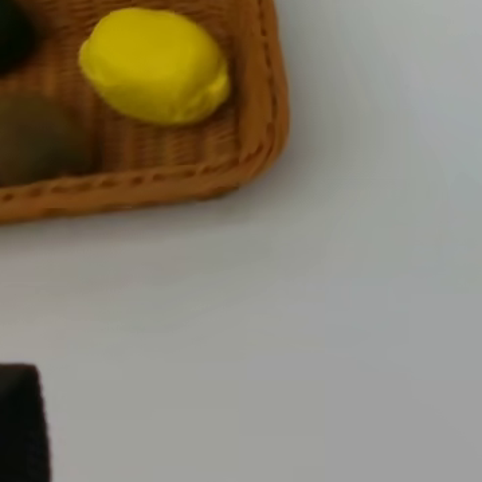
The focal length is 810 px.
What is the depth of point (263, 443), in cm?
40.3
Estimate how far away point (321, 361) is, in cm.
42.3
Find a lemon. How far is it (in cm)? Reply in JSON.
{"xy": [157, 66], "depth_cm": 44.1}
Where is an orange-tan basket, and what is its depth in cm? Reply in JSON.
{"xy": [265, 66], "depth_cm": 44.4}
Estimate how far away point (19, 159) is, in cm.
43.8
